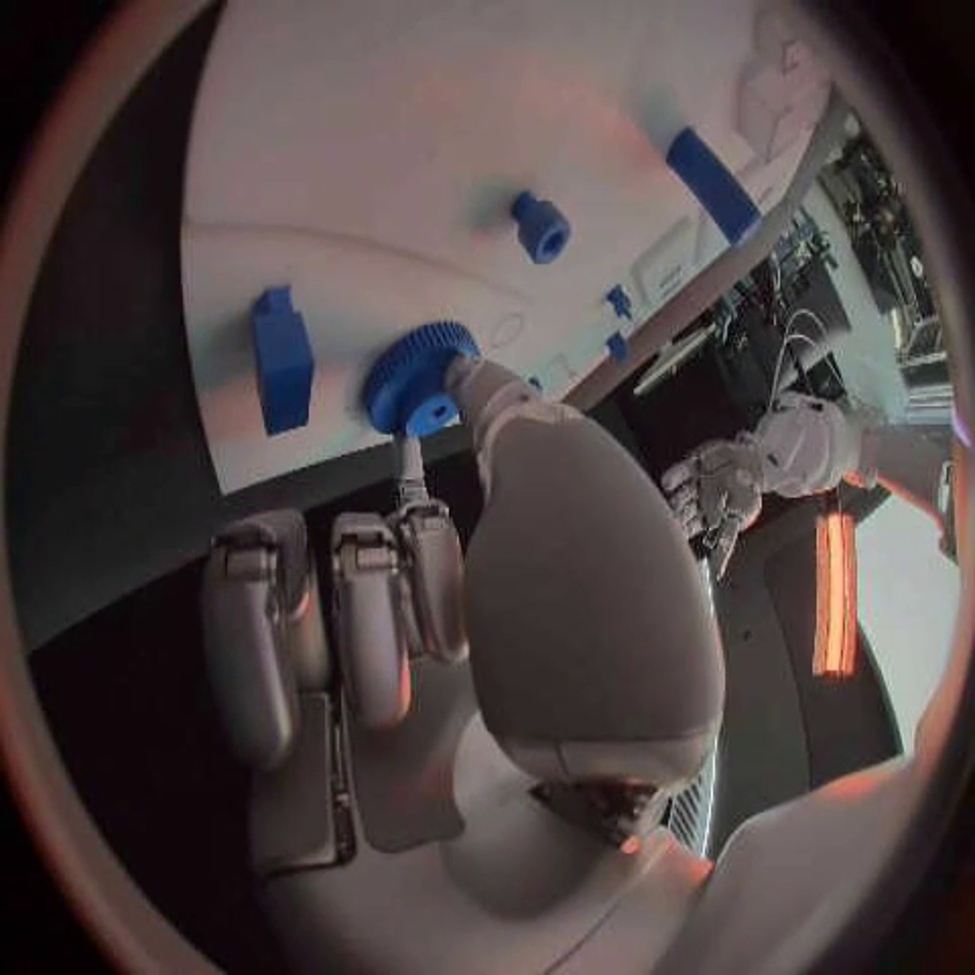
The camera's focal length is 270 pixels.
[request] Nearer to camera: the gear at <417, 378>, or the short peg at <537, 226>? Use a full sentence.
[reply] For the gear at <417, 378> versus the short peg at <537, 226>, closer to the camera is the short peg.
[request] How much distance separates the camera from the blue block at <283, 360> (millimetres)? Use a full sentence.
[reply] The estimated depth of the blue block at <283, 360> from the camera is 50 mm.
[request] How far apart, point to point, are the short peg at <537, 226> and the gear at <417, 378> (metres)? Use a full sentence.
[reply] Measured in 3D, the distance from the short peg at <537, 226> to the gear at <417, 378> is 0.076 m.
